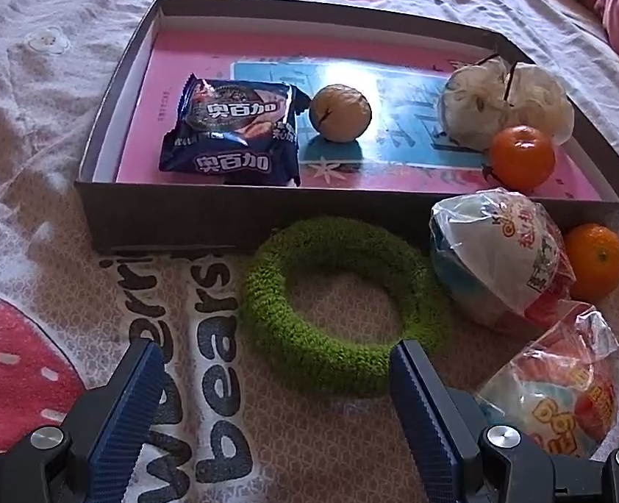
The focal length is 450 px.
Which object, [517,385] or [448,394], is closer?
[448,394]

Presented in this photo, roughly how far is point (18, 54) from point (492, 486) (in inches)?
13.52

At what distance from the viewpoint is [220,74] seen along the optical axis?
0.282m

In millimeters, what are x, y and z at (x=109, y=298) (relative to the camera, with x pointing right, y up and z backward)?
(-77, -19, -162)

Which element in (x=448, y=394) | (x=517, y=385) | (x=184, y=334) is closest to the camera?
(x=448, y=394)

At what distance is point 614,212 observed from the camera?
0.211 metres

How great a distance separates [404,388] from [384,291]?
0.077 metres

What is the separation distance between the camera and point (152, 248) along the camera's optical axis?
7.23 inches

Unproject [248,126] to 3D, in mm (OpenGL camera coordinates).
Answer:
(-28, 59, -208)

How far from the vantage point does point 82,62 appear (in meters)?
0.267

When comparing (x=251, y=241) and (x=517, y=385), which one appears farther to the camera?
(x=251, y=241)

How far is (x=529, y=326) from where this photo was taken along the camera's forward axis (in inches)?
6.18

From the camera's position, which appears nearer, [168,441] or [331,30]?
[168,441]

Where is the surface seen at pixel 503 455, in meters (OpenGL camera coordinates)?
(0.036, -0.038, -0.073)

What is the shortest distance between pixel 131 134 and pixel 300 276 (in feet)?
0.419

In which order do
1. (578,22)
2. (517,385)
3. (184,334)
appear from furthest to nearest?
(578,22), (184,334), (517,385)

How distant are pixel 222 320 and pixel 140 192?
5.7cm

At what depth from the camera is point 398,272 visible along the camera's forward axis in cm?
17.8

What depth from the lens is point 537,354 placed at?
0.135 m

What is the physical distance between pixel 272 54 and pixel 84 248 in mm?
209

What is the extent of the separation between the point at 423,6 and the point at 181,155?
399mm

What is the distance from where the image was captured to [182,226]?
0.582 feet

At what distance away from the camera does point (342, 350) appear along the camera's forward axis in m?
0.144
